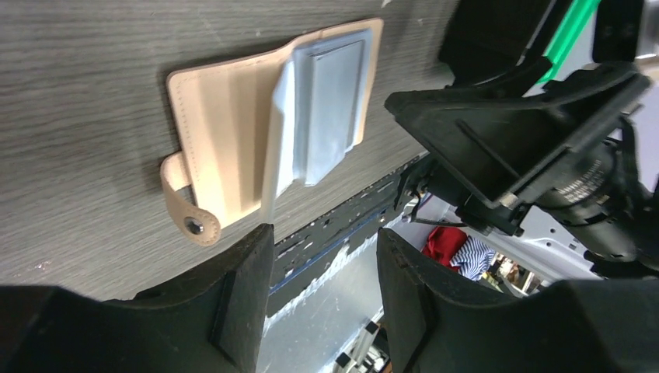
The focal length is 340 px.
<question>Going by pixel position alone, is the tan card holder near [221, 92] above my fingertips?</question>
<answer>Yes.</answer>
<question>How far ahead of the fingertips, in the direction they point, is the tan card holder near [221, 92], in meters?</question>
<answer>Something like 0.057 m.</answer>
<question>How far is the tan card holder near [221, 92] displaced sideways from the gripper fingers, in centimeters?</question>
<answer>Maybe 5.0 cm left.</answer>
